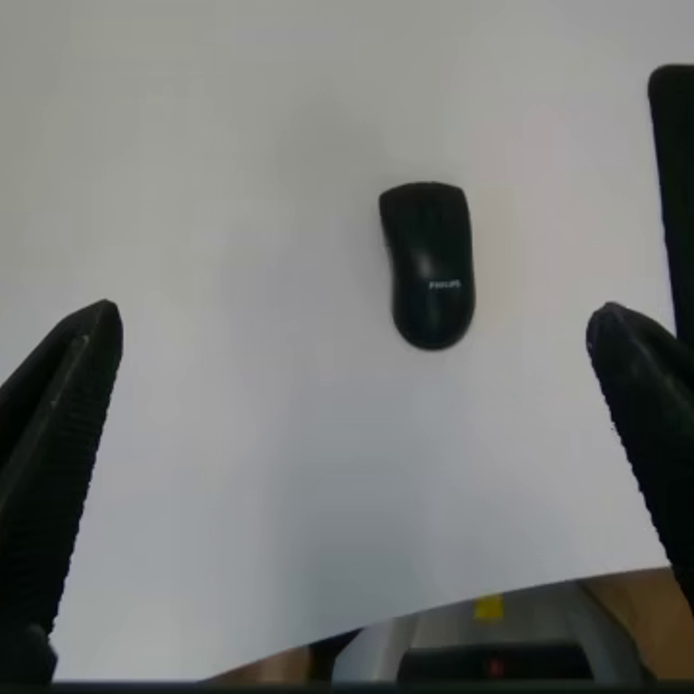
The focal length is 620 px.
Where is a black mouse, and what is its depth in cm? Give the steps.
Pixel: (423, 209)
Endpoints: (421, 184), (441, 348)
Span in the image = √((441 − 421)² + (348 − 184)²) = 165 px
Actual span ≈ 10.7 cm
Depth = focal length × actual span ÷ span in the image = 620 × 10.7 ÷ 165 = 40.2 cm
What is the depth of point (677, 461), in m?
0.091
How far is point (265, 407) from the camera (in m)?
0.400
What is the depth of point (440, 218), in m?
0.395
